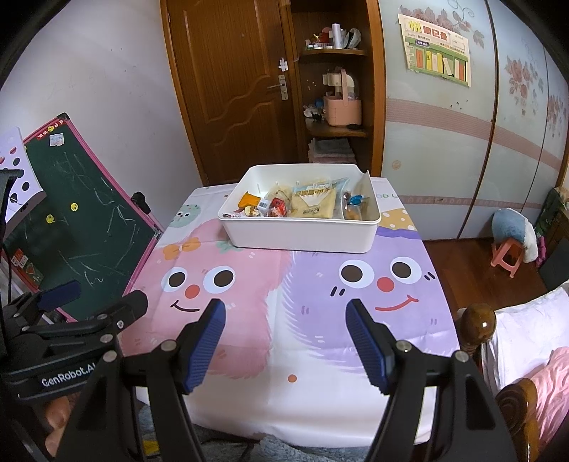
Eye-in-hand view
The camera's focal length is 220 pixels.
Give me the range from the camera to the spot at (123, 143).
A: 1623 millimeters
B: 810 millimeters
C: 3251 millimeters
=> B
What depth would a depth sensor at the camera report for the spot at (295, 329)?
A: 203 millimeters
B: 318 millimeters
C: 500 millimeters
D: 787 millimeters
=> B
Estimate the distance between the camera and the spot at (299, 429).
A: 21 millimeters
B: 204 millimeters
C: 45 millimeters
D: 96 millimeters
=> B
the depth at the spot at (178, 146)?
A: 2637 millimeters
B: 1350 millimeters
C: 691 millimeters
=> B
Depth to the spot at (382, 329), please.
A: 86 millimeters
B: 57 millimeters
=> A
